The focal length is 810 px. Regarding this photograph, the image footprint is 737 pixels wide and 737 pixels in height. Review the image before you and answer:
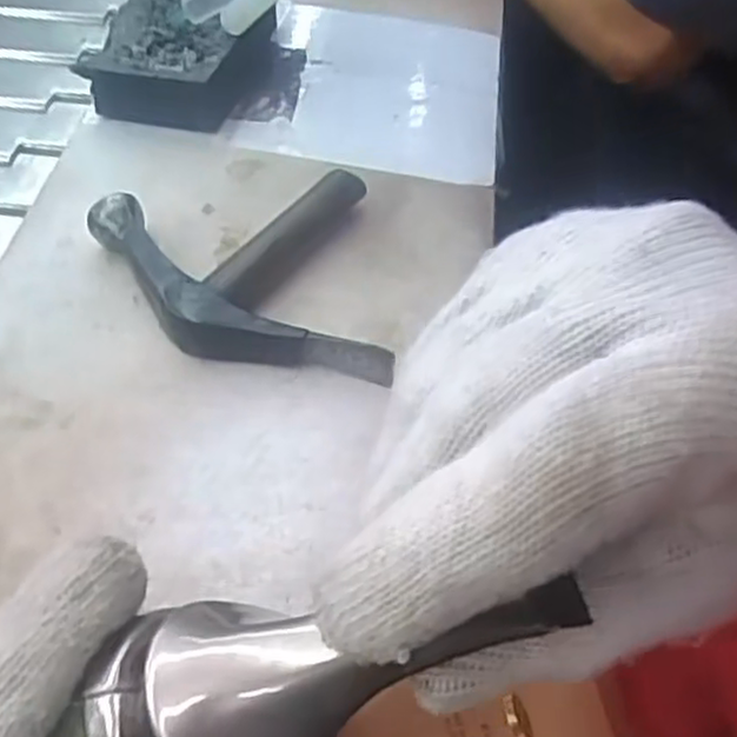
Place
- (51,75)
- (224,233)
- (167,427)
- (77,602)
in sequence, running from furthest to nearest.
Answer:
(51,75) → (224,233) → (167,427) → (77,602)

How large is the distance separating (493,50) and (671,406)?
0.47 m

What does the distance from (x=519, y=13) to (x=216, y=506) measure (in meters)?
0.44

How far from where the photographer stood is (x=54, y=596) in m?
0.17

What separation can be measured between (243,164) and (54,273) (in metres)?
0.13

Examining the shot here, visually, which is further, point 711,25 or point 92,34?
point 92,34

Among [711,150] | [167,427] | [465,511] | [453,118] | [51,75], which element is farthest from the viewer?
[711,150]

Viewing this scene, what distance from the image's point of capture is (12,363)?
36.6 centimetres

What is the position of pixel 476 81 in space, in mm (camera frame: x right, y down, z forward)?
(70, -187, 532)

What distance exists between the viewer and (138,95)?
1.540ft

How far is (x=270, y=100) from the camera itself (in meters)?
0.50

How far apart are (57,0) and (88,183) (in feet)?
1.15

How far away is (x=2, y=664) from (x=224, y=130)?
0.39 metres

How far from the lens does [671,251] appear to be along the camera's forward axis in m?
0.16

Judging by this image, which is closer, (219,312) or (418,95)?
(219,312)

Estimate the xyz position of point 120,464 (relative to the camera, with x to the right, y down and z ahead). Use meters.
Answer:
(-0.104, 0.040, 0.339)

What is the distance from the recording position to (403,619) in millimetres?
140

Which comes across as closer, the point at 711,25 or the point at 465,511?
the point at 465,511

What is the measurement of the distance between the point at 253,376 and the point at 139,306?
0.07 metres

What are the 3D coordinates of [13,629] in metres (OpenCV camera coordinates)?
(-0.072, 0.053, 0.164)

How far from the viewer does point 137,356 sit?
37.7 cm

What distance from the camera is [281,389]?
36.6cm

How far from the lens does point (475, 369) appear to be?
0.16 metres
